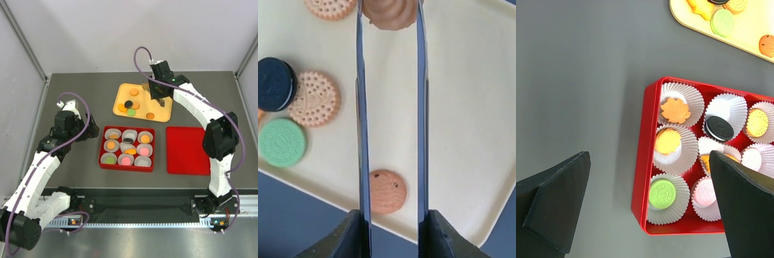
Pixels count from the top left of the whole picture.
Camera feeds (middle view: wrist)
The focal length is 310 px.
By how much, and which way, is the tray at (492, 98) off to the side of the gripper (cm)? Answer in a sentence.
Measured left/right from the fingertips, the tray at (492, 98) sits 8.3 centimeters right.
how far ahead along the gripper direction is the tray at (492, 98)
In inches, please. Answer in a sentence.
Measured along the approach axis, the fingertips are short of the tray at (492, 98) by 5.9 inches.
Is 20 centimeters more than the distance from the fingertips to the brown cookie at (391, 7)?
yes
